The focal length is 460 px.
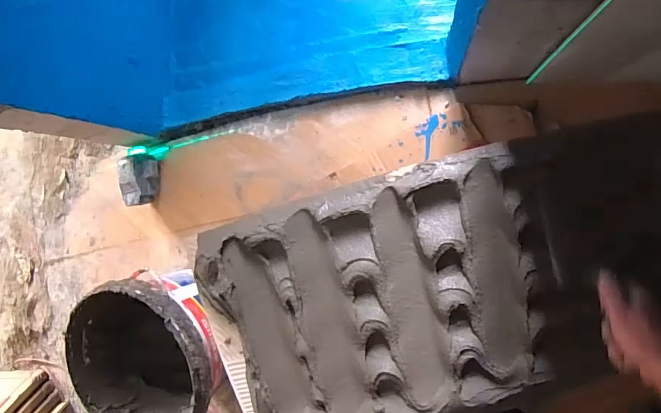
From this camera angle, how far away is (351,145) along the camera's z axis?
0.991 m

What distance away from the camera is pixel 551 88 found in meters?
0.903

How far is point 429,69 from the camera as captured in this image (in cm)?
94.1

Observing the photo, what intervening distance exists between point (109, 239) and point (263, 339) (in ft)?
2.179

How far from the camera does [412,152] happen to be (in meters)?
0.965

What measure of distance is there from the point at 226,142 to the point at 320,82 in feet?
0.836

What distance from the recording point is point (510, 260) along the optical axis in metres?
0.600

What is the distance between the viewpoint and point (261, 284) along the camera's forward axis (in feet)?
2.155

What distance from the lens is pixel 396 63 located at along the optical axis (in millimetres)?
959

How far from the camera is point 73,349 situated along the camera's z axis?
749mm

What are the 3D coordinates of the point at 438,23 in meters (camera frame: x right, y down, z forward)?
(0.222, -0.417, 0.960)

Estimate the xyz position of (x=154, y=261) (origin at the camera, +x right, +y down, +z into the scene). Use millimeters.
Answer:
(-441, 120, 1074)

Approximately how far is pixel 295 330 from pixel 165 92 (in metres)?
0.711

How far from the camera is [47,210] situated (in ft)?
3.703

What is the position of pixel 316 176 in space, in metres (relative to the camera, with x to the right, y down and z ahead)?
(-0.031, -0.065, 1.014)
